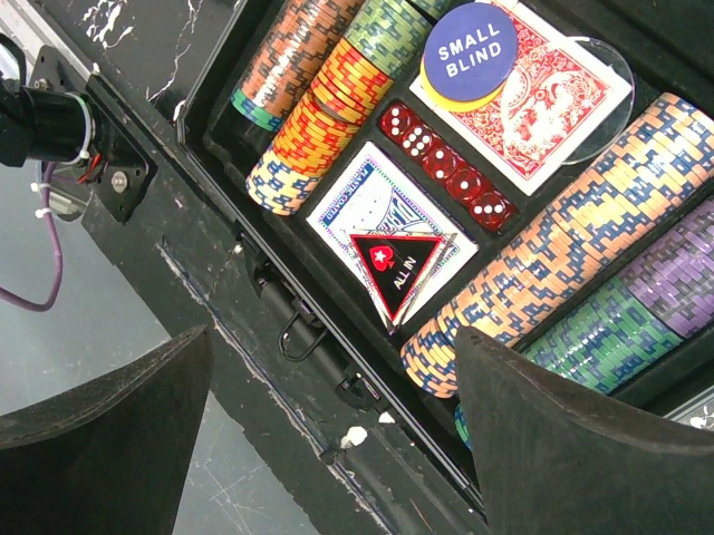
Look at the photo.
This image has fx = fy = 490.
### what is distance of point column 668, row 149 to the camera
Estimated at 20.2 cm.

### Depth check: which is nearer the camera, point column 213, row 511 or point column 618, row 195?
Point column 618, row 195 is closest.

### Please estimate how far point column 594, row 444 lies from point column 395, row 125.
23.7 cm or so.

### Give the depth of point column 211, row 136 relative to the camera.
Depth: 32.9 cm.

